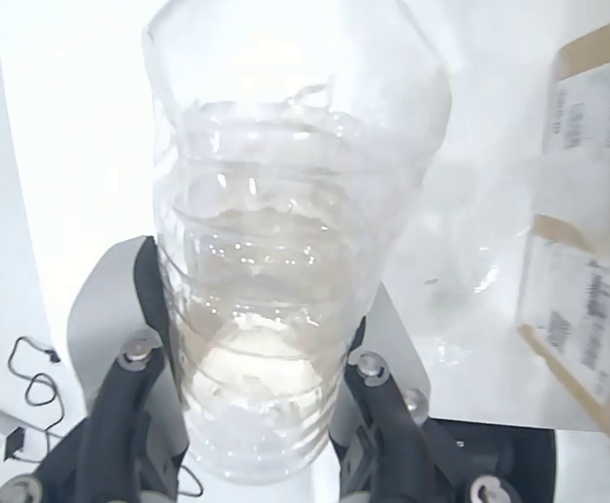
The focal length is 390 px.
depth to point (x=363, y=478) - 0.08 m
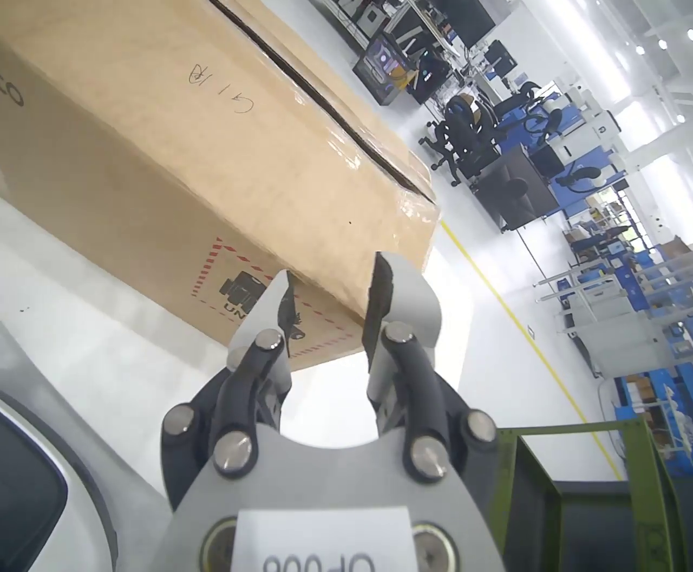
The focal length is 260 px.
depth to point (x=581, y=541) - 0.68 m
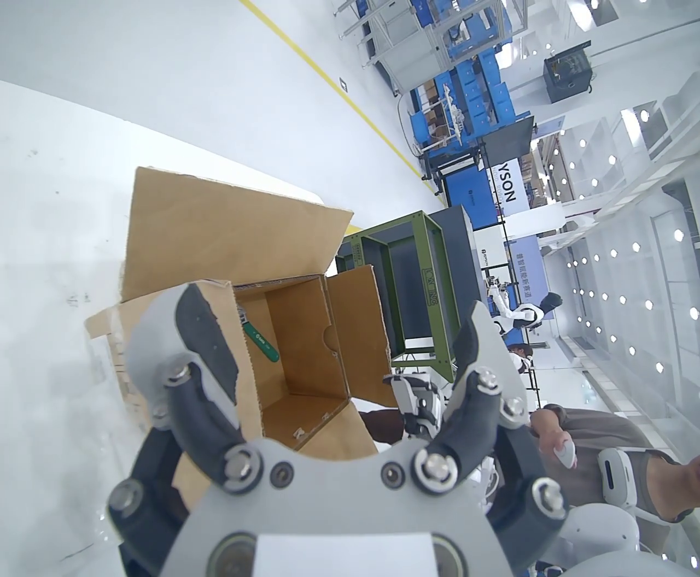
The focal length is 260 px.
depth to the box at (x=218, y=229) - 0.25 m
